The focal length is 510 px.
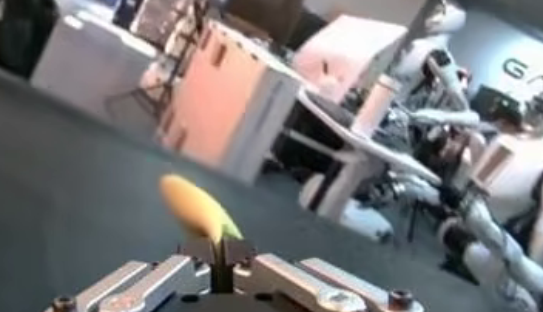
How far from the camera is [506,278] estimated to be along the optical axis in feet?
6.797

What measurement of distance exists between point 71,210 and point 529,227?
2.066m

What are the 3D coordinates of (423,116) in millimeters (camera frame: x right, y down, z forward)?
(816, -219, 2905)

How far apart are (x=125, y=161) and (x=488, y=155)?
200.5 centimetres

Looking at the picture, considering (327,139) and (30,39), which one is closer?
(30,39)

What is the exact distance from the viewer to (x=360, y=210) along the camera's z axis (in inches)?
118.55

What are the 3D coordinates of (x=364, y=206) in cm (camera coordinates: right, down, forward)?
(52.1, 28.2, 303.3)

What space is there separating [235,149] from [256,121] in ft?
0.294

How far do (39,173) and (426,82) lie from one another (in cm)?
295.9

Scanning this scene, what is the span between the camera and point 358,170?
5.415 ft

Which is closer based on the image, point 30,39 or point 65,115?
point 65,115

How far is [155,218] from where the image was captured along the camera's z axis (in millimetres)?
431

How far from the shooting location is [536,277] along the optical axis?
1948 mm

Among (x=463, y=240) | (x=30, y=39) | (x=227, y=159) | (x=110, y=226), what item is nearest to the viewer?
(x=110, y=226)

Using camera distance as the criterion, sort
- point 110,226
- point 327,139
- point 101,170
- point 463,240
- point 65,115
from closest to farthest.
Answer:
point 110,226, point 101,170, point 65,115, point 463,240, point 327,139

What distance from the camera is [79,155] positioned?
45.7cm

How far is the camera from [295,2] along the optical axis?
219.6cm

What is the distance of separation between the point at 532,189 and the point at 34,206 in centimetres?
206.5

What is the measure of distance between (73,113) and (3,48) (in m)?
1.365

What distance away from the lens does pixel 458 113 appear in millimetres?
2951

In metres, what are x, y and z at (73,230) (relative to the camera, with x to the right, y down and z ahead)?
(-0.141, 0.054, 0.348)

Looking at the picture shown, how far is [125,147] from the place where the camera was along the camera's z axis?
52.9 centimetres

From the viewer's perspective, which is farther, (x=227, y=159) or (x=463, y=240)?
(x=463, y=240)
